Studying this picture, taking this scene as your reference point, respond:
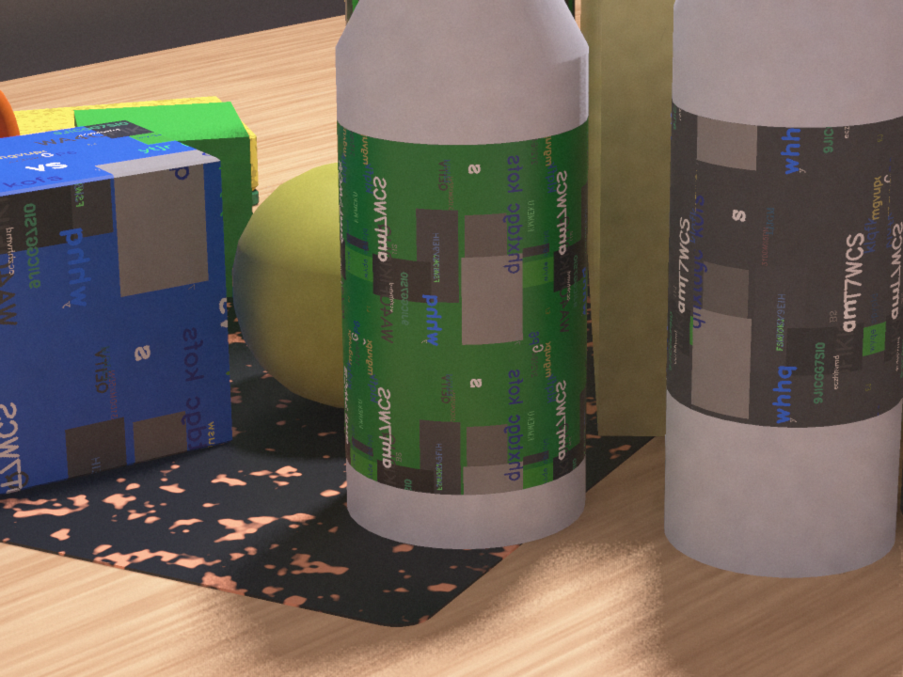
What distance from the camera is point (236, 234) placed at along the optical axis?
0.810 m

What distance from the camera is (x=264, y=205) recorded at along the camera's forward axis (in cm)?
69.4

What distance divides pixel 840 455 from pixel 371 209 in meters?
0.131

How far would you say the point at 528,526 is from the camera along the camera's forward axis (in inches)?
23.99

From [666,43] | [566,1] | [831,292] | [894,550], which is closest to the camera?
[831,292]

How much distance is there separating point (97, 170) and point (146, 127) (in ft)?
0.573

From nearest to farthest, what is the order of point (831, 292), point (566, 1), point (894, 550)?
point (831, 292)
point (894, 550)
point (566, 1)

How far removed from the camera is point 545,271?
0.591 m

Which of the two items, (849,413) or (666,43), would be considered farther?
(666,43)

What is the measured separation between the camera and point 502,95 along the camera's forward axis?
0.571 meters

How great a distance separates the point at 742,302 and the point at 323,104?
22.08 inches

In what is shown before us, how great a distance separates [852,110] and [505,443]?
12.2 centimetres

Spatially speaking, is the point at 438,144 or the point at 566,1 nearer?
the point at 438,144

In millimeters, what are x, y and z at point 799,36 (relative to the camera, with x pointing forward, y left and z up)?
(547, -80, 70)

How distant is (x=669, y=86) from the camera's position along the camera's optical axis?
2.136 ft

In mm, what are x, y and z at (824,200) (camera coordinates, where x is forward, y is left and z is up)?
(559, -88, 33)

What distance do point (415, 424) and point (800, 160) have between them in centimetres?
11.9

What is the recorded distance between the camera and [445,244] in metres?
0.581

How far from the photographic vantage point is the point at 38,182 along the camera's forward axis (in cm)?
63.1

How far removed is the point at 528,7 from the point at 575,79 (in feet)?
0.073

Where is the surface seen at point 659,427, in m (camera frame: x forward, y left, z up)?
(0.682, -0.060, -0.026)

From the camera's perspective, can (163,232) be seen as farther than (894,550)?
Yes

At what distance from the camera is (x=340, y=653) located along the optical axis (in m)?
0.551
